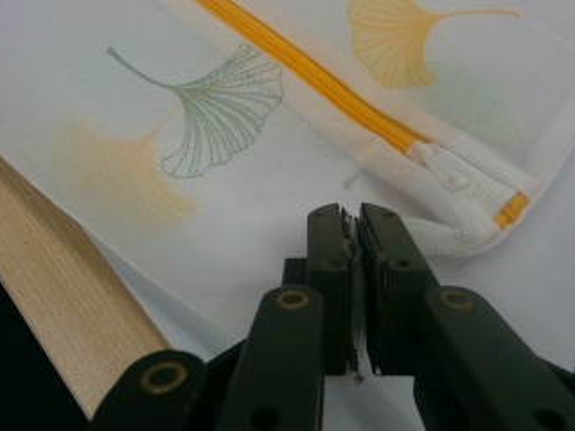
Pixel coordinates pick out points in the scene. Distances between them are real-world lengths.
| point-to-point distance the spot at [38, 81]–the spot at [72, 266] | 7.7 centimetres |
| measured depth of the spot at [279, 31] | 15.4 centimetres |
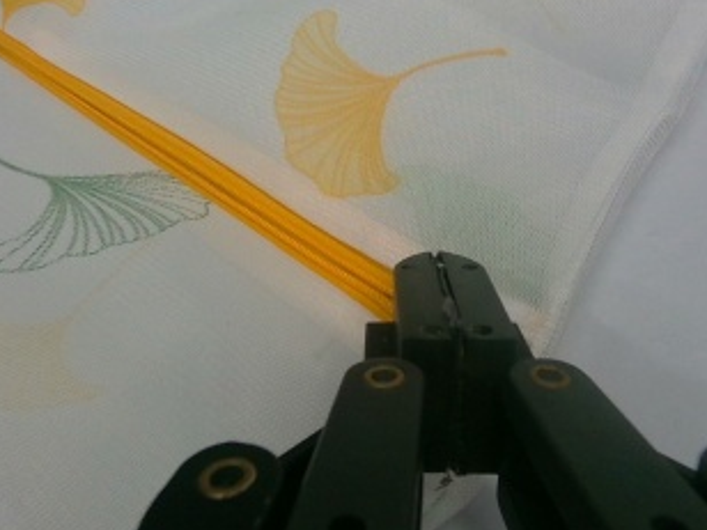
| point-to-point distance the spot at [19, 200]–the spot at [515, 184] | 13.6 centimetres |
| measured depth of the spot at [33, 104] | 17.2 centimetres |
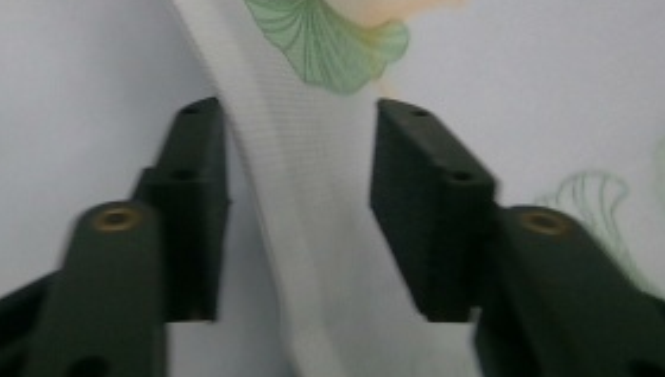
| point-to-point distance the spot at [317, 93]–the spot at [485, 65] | 5.0 centimetres |
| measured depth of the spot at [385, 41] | 13.5 centimetres |
